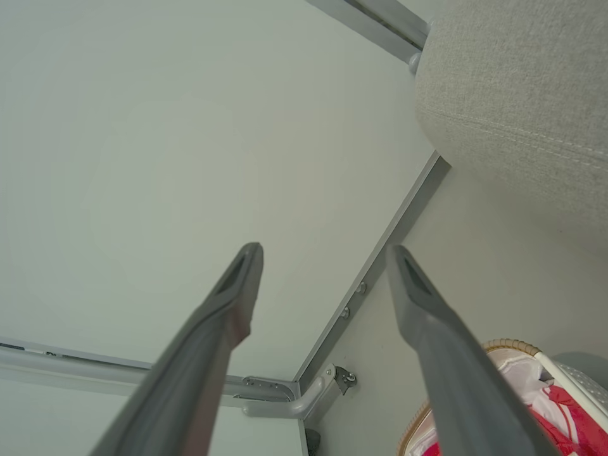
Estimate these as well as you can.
Tell me which of the surface at (448, 84) and the surface at (348, 23) sits nearer to the lens.
surface at (448, 84)

Does the camera see the surface at (173, 92) from a shorter distance than the surface at (66, 295)? (Y/N)
Y

Distance, the surface at (448, 84) to the surface at (536, 293) in inches? A rough figure will do. Leave out the unit.
14

Distance of the surface at (280, 90) from camera < 13 in? (Y/N)
N

From where the camera stands, is the surface at (536, 293) or the surface at (346, 128) closer?
surface at (536, 293)

